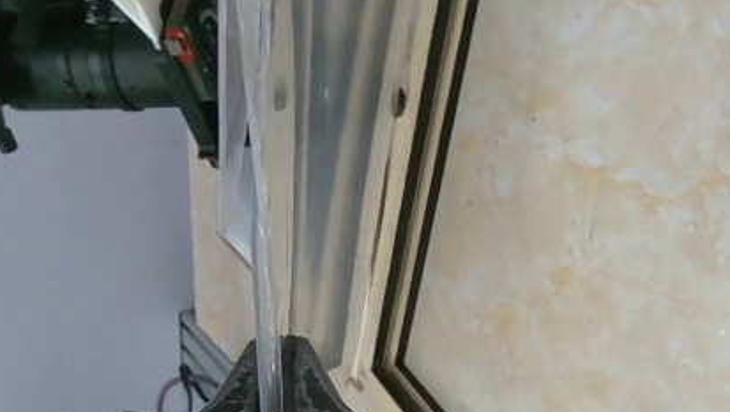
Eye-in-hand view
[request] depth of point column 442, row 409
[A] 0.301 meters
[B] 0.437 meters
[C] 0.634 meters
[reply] [B]
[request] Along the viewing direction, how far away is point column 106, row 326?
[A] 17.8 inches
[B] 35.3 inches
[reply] [B]
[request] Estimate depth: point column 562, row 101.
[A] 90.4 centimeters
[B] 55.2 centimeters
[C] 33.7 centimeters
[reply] [C]
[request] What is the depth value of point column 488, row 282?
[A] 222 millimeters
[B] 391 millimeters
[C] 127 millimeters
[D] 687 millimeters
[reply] [B]
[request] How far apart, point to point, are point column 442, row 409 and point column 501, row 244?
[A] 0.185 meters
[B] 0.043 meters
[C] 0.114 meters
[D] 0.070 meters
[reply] [C]
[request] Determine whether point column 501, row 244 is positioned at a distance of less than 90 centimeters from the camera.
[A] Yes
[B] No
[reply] [A]
